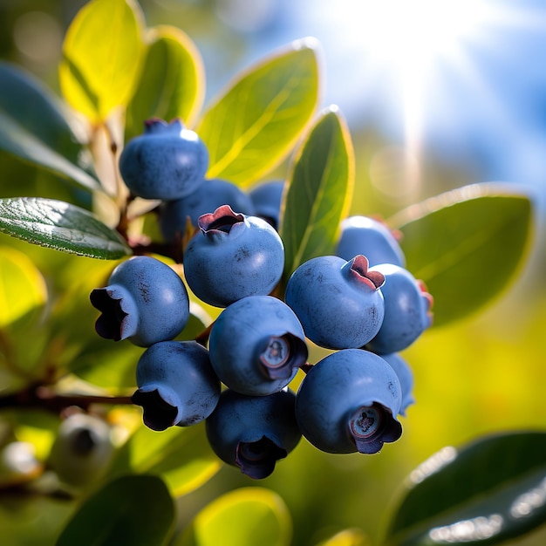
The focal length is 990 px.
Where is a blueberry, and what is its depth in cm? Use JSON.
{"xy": [350, 403], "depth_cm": 12.9}
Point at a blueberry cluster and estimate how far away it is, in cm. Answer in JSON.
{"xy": [258, 318], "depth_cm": 12.7}
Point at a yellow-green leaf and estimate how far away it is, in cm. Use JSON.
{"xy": [318, 192], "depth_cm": 15.5}
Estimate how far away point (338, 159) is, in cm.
15.5
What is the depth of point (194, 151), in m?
0.153
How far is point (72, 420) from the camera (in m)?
0.196
